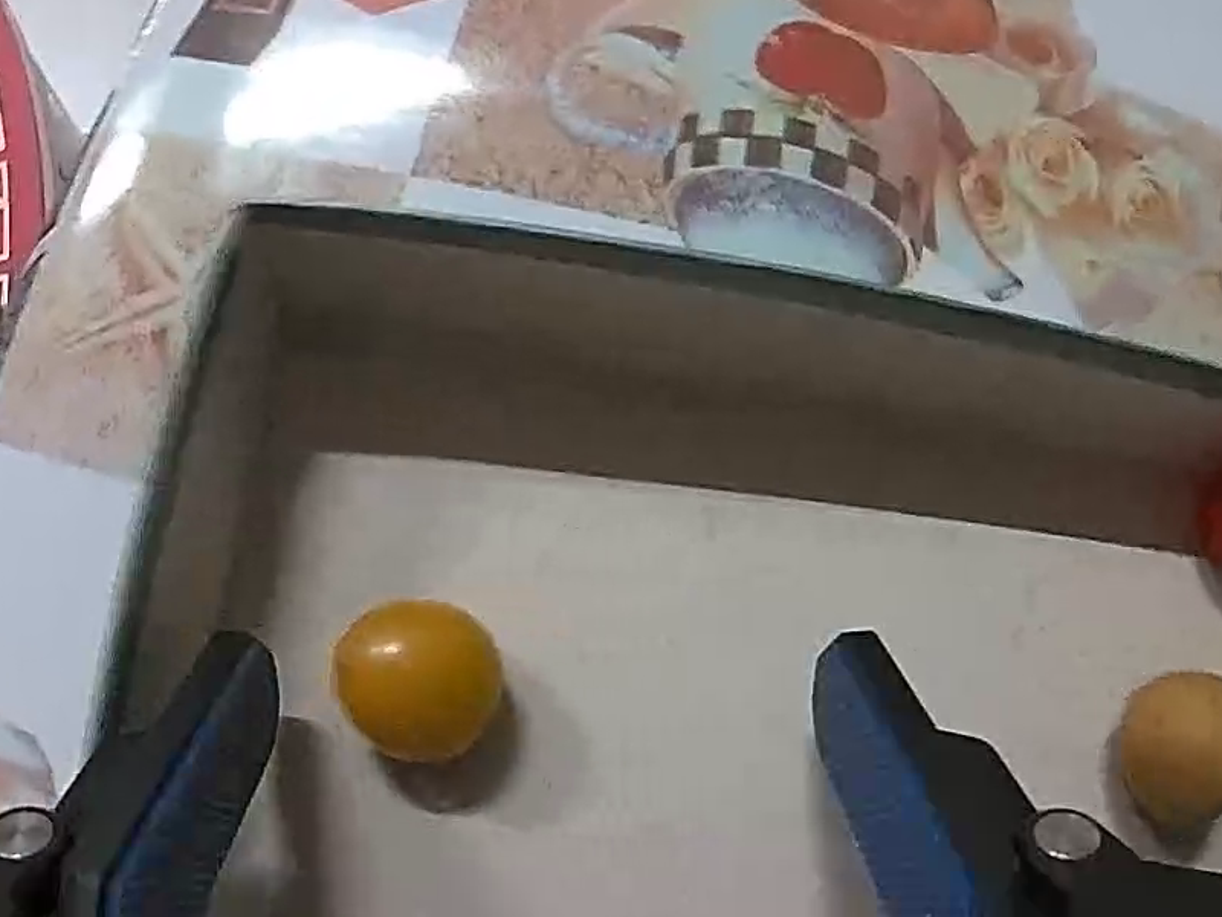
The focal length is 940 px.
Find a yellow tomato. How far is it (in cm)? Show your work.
Location: (417, 679)
Endpoints: (358, 617), (481, 740)
Size in the image = √((481 - 358)² + (740 - 617)²) = 174 px
Actual size ≈ 2.3 cm
Distance from the camera = focal length · actual size / size in the image = 940 · 2.3 / 174 = 12.4 cm
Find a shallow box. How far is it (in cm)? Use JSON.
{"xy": [781, 300], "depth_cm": 12.2}
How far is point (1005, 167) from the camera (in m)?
0.167
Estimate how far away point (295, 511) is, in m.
0.140
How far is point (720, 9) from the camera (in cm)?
17.5
